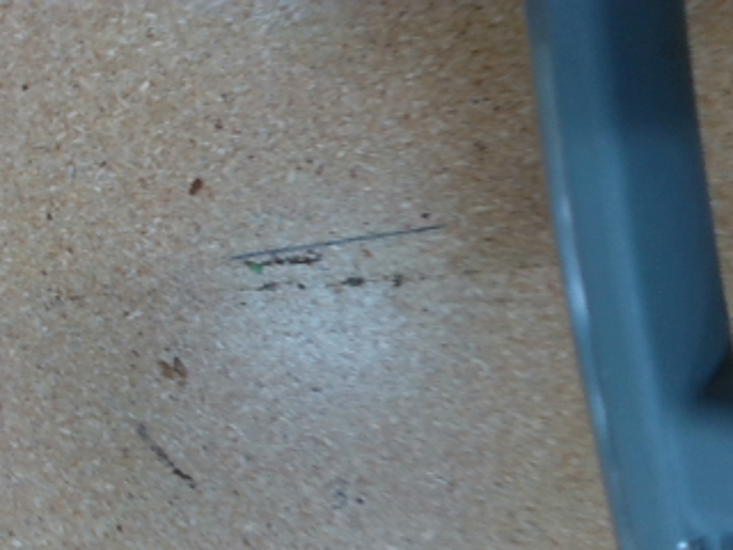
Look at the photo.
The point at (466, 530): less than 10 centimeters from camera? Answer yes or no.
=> no
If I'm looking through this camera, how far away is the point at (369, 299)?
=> 20 centimeters
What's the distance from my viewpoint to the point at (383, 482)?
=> 21 centimeters
